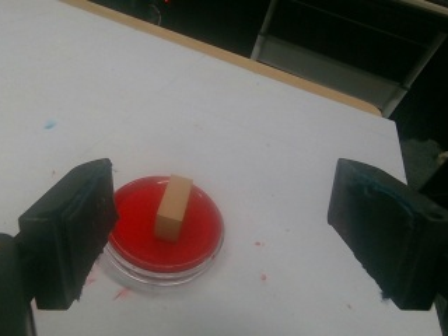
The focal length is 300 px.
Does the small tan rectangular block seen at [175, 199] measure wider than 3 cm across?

no

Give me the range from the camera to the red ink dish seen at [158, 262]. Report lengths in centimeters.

approx. 17 cm

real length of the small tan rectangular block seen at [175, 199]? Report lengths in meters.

approx. 0.04 m

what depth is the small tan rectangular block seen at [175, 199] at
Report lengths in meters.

approx. 0.18 m

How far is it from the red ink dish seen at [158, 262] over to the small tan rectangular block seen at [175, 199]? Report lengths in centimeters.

approx. 4 cm

